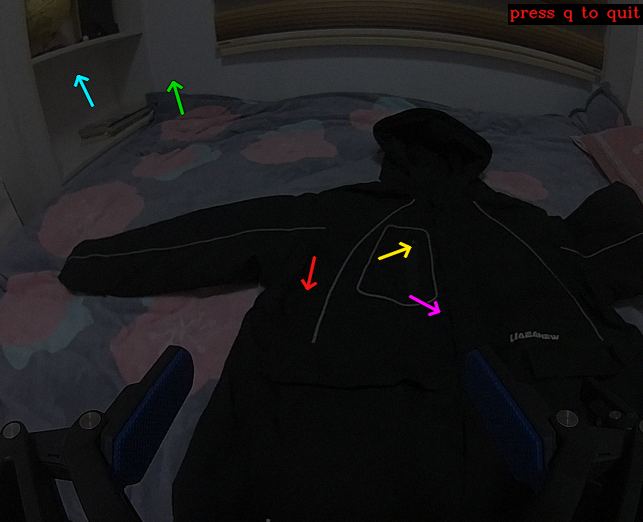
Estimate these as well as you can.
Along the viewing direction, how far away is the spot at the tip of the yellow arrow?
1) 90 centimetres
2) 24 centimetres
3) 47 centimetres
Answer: 3
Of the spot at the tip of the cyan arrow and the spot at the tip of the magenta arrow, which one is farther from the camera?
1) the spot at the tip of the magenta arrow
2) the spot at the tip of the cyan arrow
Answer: 2
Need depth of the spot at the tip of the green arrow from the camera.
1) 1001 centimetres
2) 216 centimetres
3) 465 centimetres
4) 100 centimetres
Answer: 4
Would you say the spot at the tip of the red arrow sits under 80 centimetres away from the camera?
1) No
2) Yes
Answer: 2
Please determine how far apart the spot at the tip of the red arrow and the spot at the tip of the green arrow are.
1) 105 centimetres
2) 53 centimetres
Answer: 1
